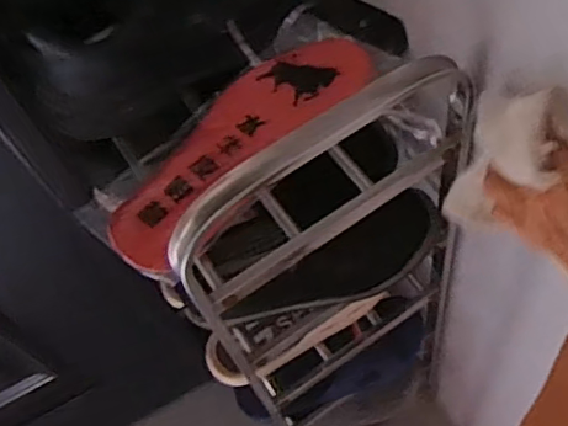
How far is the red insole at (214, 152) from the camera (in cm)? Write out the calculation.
Edges: (119, 253), (346, 39)
Real span ≈ 25.7 cm
Span in the image = √((346 - 119)² + (253 - 39)²) = 312 px
Focal length ≈ 700 px
Depth = focal length · real span / span in the image = 700 · 25.7 / 312 = 57.7 cm
